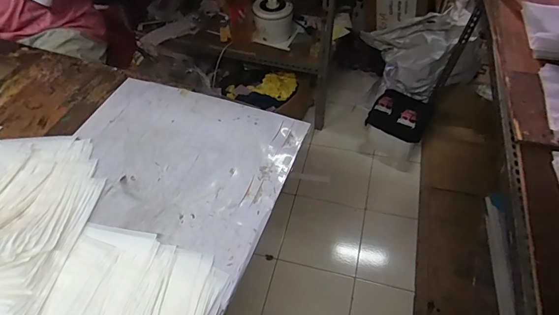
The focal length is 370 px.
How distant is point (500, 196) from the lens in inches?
60.34

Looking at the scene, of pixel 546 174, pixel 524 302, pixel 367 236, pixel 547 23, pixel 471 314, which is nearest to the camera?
pixel 524 302

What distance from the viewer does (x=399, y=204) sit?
1644mm

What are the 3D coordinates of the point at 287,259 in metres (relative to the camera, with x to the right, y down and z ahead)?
(0.032, 0.397, 1.460)

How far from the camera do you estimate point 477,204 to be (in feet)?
5.260

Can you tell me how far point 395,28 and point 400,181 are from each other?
66.8cm

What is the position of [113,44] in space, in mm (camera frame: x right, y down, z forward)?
(-540, -369, 1217)

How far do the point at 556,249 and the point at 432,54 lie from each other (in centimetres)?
104.6

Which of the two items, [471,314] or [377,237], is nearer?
[471,314]

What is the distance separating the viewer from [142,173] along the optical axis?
0.708 m

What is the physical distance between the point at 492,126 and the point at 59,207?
1864mm

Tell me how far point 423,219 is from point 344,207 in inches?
13.37

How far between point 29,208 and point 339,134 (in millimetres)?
1420

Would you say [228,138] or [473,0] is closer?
[228,138]

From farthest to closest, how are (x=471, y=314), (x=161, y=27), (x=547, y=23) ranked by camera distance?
(x=161, y=27) > (x=471, y=314) > (x=547, y=23)

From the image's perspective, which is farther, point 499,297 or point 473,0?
point 473,0

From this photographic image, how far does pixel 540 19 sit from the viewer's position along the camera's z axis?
1.213 meters

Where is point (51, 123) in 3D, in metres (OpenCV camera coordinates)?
(-0.497, -0.073, 0.815)

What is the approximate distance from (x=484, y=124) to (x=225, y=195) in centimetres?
162.2

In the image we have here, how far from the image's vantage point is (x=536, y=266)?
715mm

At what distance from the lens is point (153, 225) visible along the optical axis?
2.081 ft

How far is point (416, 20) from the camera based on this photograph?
150.6 centimetres

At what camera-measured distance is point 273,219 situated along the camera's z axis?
5.114 feet
